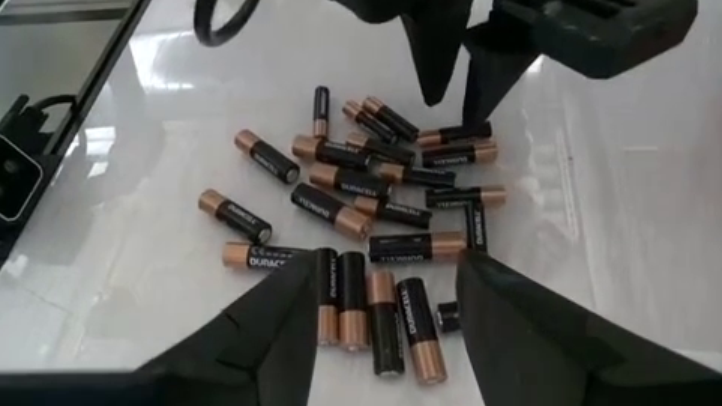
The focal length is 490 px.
<question>Tell me the along-axis distance from the gripper's tips to the small battery at [353, 319].
(a) 100 mm (b) 69 mm</question>
<answer>a</answer>
<question>Does the extended centerline of the gripper come within 40 mm of the small battery at [353, 319]?
(a) No (b) Yes</question>
<answer>a</answer>
